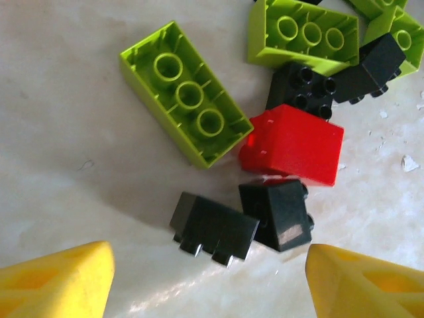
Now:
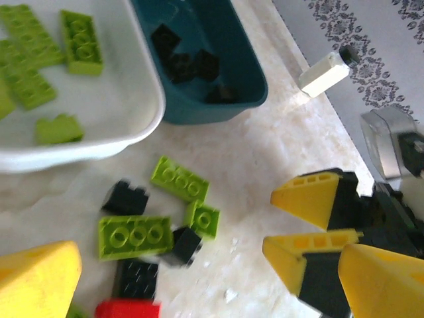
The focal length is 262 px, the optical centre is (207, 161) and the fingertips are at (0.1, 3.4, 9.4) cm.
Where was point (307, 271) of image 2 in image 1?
out of view
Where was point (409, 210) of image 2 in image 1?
out of view
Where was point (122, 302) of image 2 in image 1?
[295, 109]
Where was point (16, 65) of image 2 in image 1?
out of view
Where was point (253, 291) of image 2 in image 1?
out of view
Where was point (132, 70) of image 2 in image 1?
out of view
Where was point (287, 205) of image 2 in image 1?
out of view
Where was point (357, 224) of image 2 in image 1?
out of view
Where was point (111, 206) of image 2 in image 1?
out of view
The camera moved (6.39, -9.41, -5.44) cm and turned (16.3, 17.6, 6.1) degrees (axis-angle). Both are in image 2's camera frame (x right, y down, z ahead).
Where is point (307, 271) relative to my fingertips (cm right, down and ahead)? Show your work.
In image 1: out of view, so can't triangulate
Depth by eye ≈ 16.0 cm
Right of the camera = (x − centre x) × depth ÷ focal length = (307 − 207) × 16.0 ÷ 262 = 6.1 cm
Down from the camera = (y − centre y) × depth ÷ focal length = (271 − 161) × 16.0 ÷ 262 = 6.7 cm
Offset = (right, down, depth) − fingertips = (6.1, 6.7, 16.0) − (0.1, 3.4, 9.4) = (6.0, 3.3, 6.6) cm
Between the fingers? no
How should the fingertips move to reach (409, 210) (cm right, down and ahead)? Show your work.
In image 1: out of view, so can't triangulate
Depth by eye ≈ 18.4 cm
Right of the camera ≈ 14.4 cm
Down from the camera ≈ 3.5 cm
Offset = (right, down, depth) − fingertips = (14.4, 3.5, 18.4) − (0.1, 3.4, 9.4) = (14.3, 0.1, 9.0) cm
Between the fingers? no
